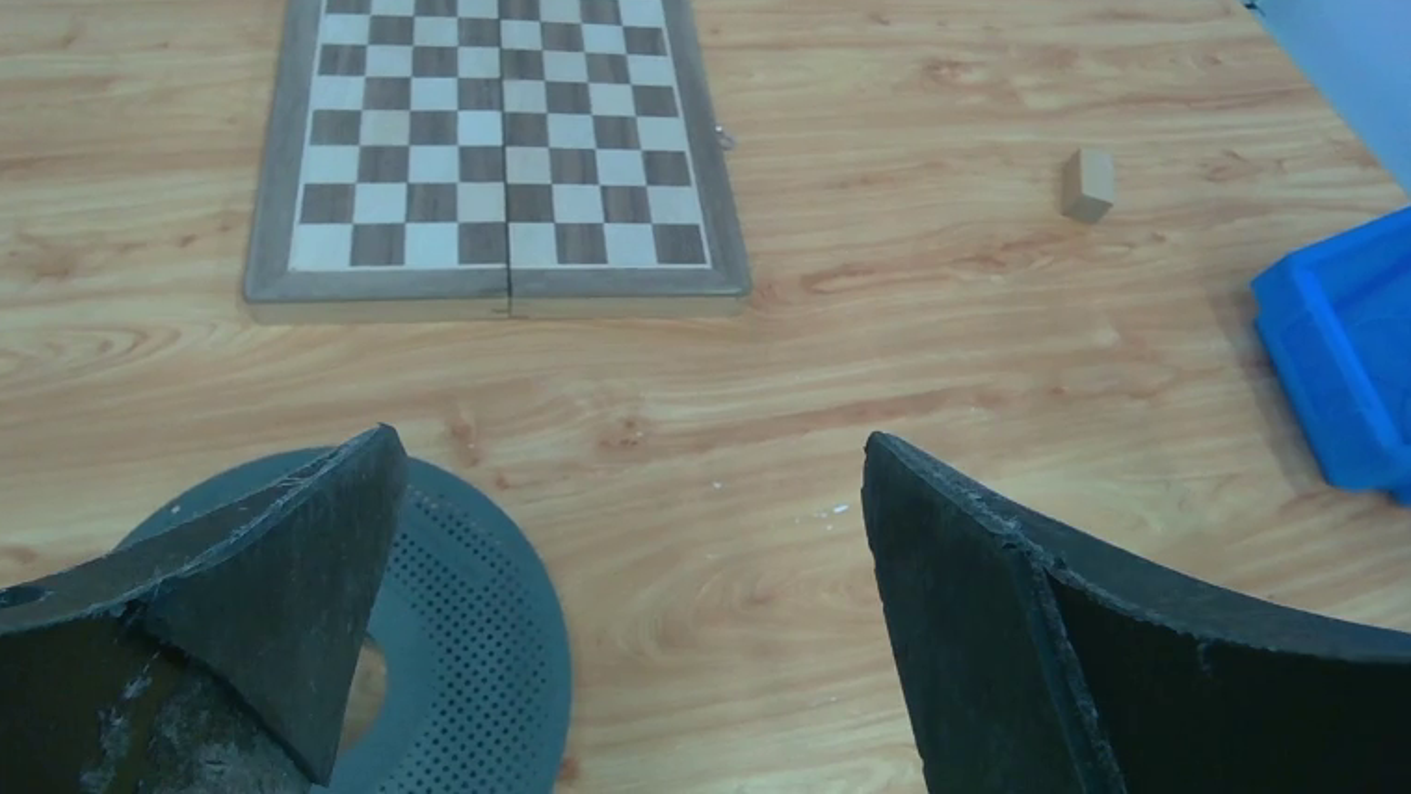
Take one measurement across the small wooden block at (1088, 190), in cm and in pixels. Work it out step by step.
True span: about 5.5 cm
Opposite edges: (1088, 149), (1088, 222)
Span in pixels = 222 - 149 = 73 px
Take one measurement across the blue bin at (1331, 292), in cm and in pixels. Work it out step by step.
True span: about 15.2 cm
Opposite edges: (1331, 238), (1331, 482)
Span in pixels = 482 - 238 = 244 px
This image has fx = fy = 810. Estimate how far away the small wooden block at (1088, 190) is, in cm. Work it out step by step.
Distance = focal length * true span / span in pixels = 810 * 5.5 / 73 = 61.0 cm
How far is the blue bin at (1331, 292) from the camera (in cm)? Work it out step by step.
Distance = focal length * true span / span in pixels = 810 * 15.2 / 244 = 50.5 cm
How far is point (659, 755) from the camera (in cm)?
36.9
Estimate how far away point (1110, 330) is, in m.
0.54
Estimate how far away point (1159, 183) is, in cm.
61.9
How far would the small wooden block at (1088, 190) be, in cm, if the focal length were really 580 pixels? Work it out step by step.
Distance = focal length * true span / span in pixels = 580 * 5.5 / 73 = 43.7 cm
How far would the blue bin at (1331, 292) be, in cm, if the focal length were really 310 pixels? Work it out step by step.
Distance = focal length * true span / span in pixels = 310 * 15.2 / 244 = 19.3 cm
